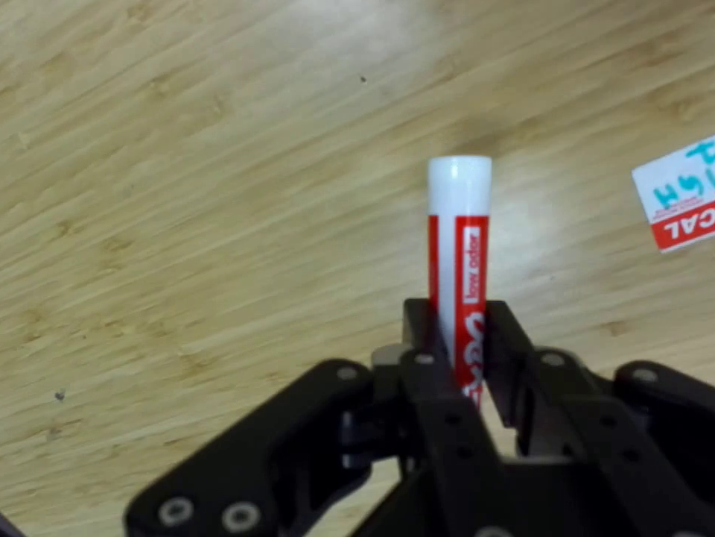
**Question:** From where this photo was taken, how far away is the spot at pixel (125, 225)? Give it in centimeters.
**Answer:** The spot at pixel (125, 225) sits about 23.6 centimeters away.

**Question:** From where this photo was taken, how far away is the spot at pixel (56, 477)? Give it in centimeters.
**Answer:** The spot at pixel (56, 477) sits about 33.9 centimeters away.

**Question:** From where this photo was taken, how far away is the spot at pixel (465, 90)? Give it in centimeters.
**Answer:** The spot at pixel (465, 90) sits about 18.9 centimeters away.

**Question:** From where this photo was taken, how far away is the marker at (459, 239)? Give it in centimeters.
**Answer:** The marker at (459, 239) sits about 14.7 centimeters away.

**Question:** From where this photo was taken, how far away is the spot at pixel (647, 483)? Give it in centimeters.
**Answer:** The spot at pixel (647, 483) sits about 7.9 centimeters away.

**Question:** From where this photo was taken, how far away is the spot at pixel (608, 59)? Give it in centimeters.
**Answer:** The spot at pixel (608, 59) sits about 17.8 centimeters away.

